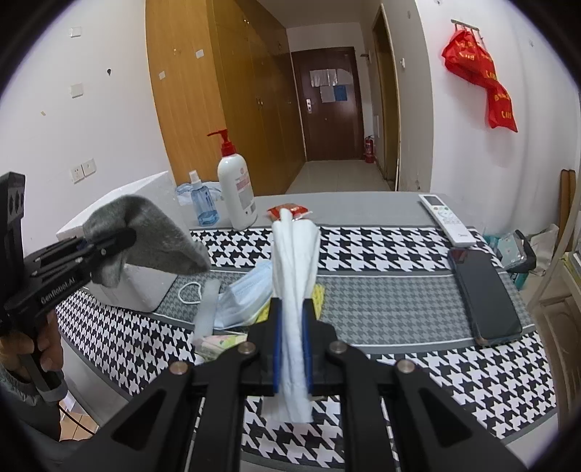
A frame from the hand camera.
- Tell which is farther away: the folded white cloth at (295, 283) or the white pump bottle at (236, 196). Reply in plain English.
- The white pump bottle, it's more distant.
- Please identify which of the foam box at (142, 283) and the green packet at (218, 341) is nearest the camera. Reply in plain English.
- Closer: the green packet
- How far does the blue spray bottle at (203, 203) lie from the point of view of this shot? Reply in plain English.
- The camera is 46.1 cm from the blue spray bottle at (203, 203).
